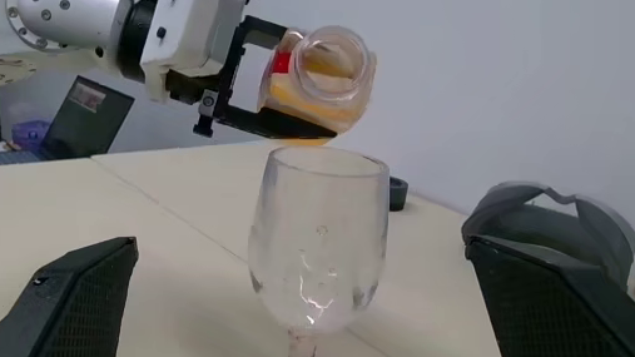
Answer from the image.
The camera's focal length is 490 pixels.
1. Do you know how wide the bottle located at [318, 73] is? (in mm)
Something like 57 millimeters.
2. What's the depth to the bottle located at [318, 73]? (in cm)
I'd estimate 25.8 centimeters.
